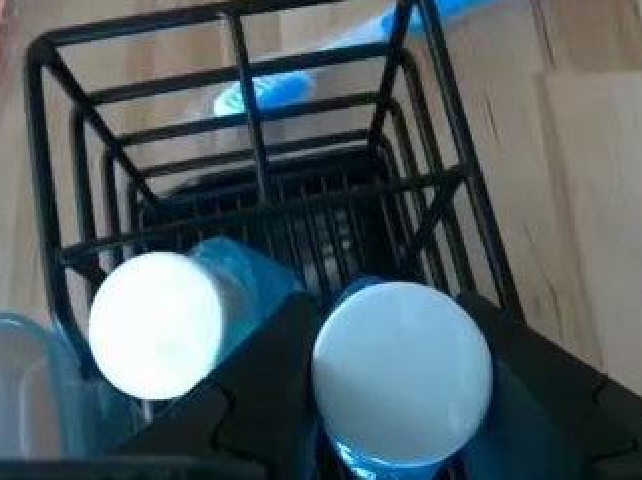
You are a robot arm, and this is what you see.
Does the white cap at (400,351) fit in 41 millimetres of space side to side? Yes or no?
Yes.

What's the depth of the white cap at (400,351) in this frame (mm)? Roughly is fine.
The depth is 80 millimetres.

